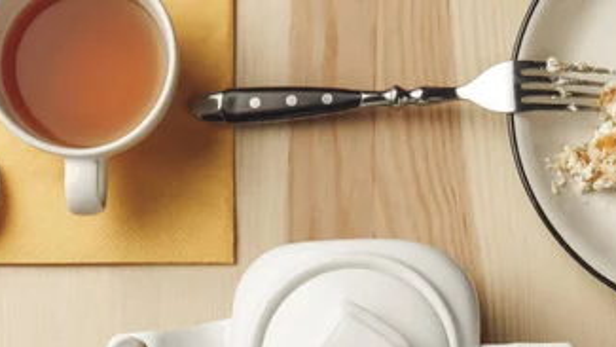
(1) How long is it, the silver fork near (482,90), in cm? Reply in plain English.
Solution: Roughly 19.5 centimetres.
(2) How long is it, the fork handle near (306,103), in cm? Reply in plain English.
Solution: Roughly 12.6 centimetres.
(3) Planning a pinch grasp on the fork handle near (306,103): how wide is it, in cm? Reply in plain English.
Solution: About 1.4 centimetres.
